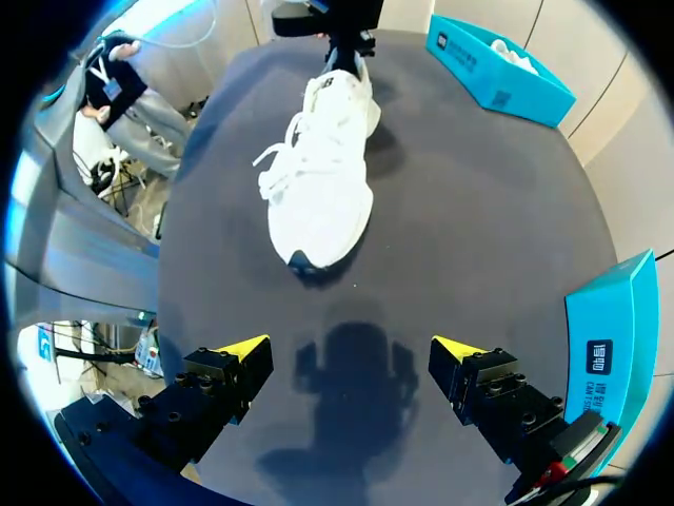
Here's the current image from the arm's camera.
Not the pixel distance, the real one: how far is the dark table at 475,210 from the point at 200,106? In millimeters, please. 2623 mm
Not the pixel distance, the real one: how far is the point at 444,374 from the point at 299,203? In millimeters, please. 167 mm
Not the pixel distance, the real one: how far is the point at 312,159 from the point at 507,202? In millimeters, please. 288 mm
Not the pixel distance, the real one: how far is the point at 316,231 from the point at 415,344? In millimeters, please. 161 mm
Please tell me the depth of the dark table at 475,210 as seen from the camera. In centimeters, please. Roughly 26.9 cm.
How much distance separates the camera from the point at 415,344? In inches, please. I'd say 9.0 in.
